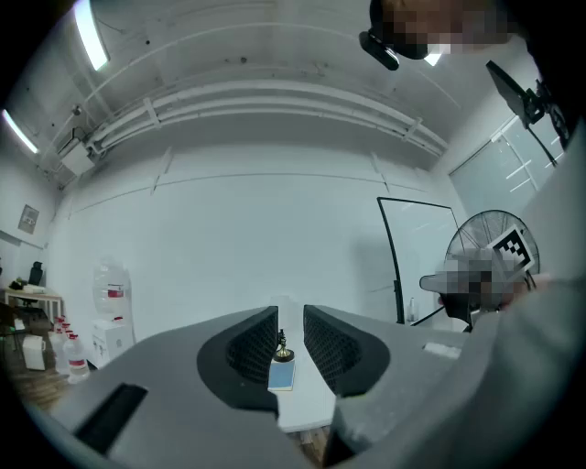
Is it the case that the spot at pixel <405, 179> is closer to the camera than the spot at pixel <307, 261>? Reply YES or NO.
NO
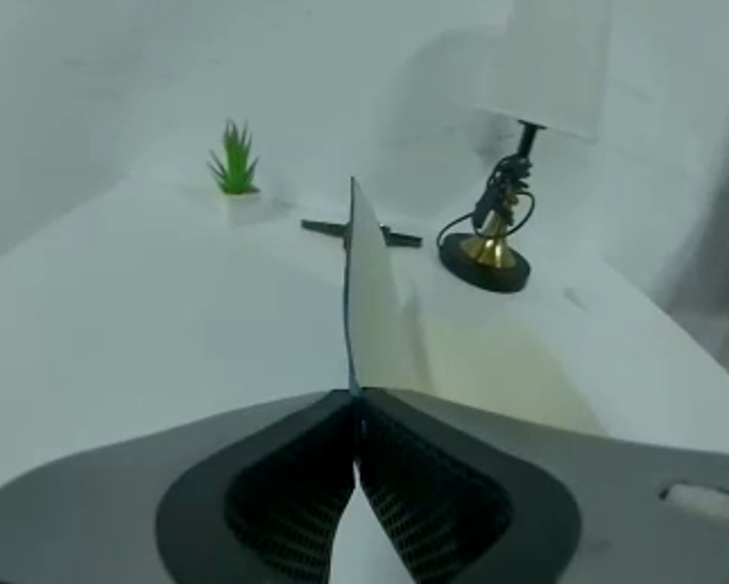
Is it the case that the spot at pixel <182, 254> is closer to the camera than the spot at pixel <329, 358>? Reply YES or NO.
NO
